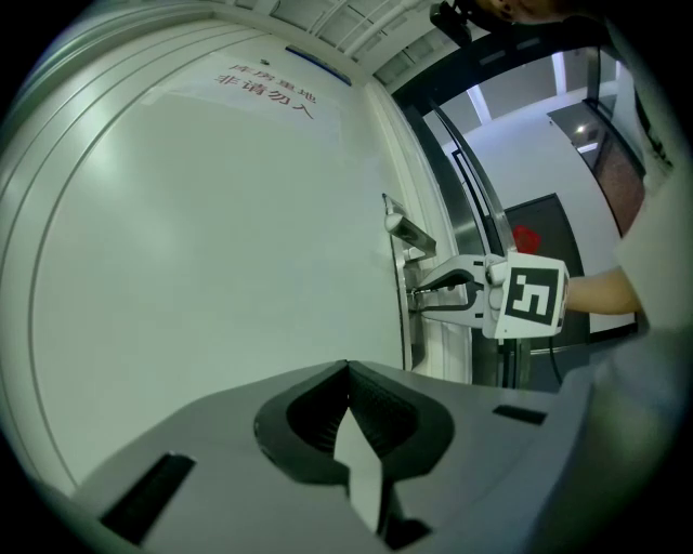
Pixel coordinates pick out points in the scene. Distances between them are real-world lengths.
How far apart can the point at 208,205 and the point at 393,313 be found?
263 mm

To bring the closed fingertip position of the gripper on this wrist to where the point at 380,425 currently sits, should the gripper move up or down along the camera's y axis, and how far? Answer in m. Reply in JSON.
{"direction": "down", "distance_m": 0.023}

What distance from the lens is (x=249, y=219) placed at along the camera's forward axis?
13.7cm

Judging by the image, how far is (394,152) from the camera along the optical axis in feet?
1.321

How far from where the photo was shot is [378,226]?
266mm

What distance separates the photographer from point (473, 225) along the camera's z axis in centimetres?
50.3

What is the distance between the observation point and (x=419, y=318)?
0.276 meters

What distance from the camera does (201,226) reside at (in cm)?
10.8

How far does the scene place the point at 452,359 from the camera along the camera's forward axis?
284 millimetres

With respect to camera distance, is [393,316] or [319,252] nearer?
[319,252]

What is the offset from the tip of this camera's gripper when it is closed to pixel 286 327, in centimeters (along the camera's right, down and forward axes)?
(-6.5, -0.8, 3.0)

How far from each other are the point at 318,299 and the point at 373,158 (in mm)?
343

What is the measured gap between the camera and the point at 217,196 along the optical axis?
0.119 meters

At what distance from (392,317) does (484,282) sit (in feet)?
0.461

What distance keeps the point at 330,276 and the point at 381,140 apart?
0.472 metres

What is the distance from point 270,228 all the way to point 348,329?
5.40 inches

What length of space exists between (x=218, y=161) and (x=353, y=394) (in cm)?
24.2

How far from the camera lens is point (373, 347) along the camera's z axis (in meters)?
0.201

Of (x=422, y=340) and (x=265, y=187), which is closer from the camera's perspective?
(x=265, y=187)

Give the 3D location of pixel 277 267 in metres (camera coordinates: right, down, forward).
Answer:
(-0.067, -0.009, 0.147)

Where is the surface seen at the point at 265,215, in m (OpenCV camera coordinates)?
(-0.084, -0.062, 0.148)

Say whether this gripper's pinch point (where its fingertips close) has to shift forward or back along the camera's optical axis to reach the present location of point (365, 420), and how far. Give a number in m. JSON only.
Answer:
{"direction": "back", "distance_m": 0.030}

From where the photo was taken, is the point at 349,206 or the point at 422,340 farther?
the point at 422,340

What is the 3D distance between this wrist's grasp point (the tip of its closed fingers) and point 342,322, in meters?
0.072

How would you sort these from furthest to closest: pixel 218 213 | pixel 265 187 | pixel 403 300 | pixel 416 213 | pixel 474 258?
pixel 416 213, pixel 403 300, pixel 474 258, pixel 265 187, pixel 218 213

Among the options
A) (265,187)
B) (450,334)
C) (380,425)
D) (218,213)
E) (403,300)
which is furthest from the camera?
(450,334)

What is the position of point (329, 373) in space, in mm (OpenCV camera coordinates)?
(-11, 56, 87)
